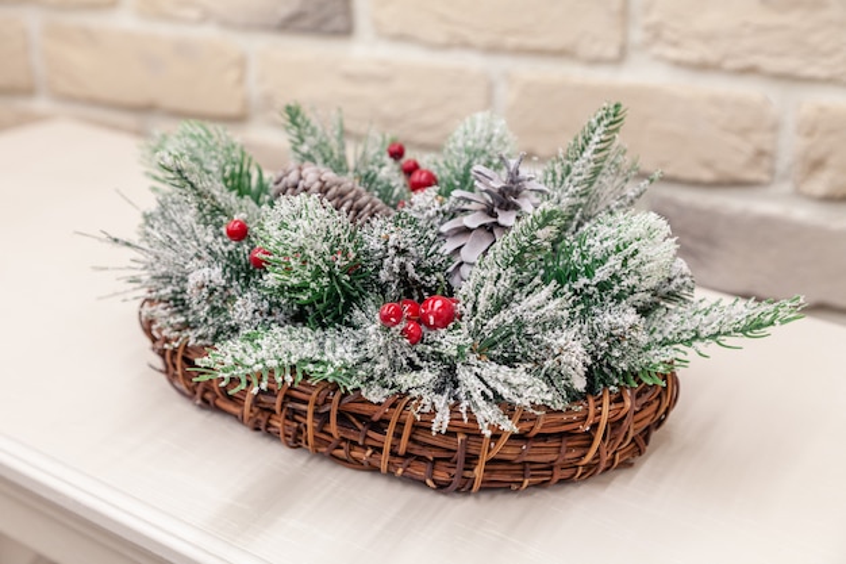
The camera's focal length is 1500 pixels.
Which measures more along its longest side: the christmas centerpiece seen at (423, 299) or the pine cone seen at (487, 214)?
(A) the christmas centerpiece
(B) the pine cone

A

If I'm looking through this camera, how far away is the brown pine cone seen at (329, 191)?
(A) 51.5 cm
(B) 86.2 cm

B

